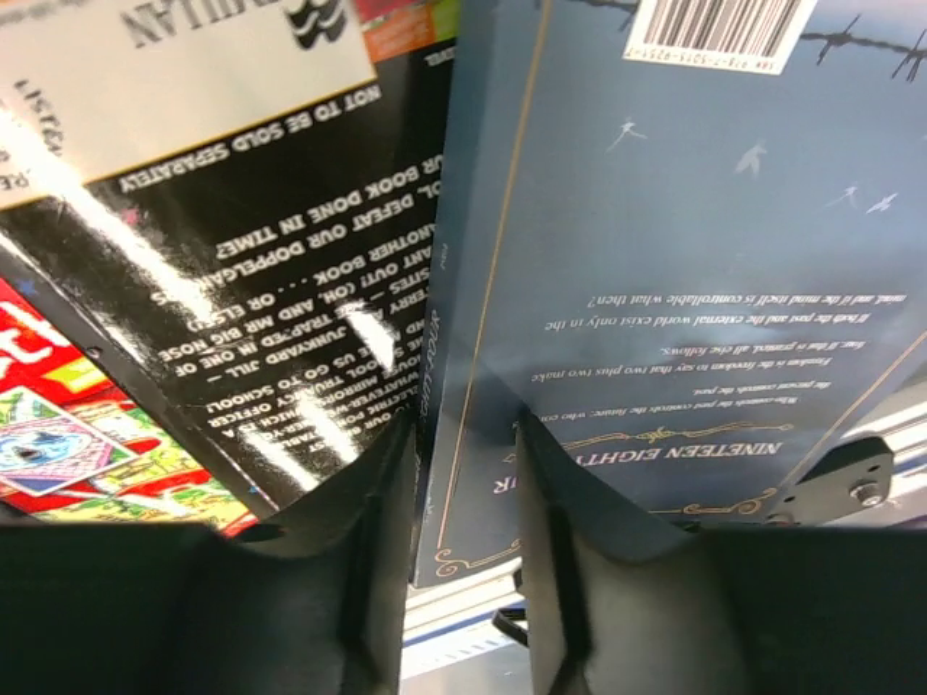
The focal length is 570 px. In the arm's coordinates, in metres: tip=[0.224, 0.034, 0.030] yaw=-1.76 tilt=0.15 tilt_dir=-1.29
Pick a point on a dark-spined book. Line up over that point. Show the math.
Dark-spined book: at (681, 239)
Spot straight below the gripper: (462, 427)
Offset right in the picture: about 0.044 m
Offset up in the picture: about 0.055 m
Picture right, in the arm's axes = (cos(yaw), sin(yaw)) = (cos(-1.76), sin(-1.76)) = (-0.188, -0.982)
Picture up, in the arm's axes = (-sin(yaw), cos(yaw)) = (0.982, -0.188)
Move = offset right * picture right + offset up * picture up = 0.044 * (-0.188, -0.982) + 0.055 * (0.982, -0.188) = (0.046, -0.054) m
New position = tip + move = (0.224, 0.034) + (0.046, -0.054) = (0.270, -0.020) m
Length of the move = sqrt(0.046^2 + (-0.054)^2) = 0.071 m
Lined up before moving (within 0.02 m)? 0.071 >= 0.02, so no
